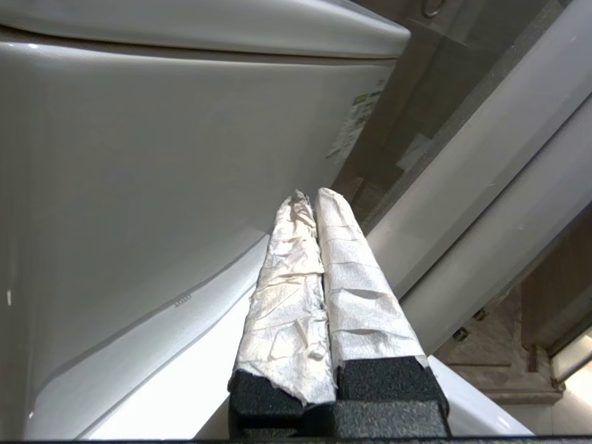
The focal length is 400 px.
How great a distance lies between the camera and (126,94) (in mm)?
139

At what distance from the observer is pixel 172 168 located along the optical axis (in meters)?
0.181

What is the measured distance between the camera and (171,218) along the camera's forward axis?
7.88 inches

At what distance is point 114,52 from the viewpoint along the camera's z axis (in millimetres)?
128

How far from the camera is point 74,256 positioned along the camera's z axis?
0.160 meters

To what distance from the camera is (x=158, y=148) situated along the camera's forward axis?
6.57 inches
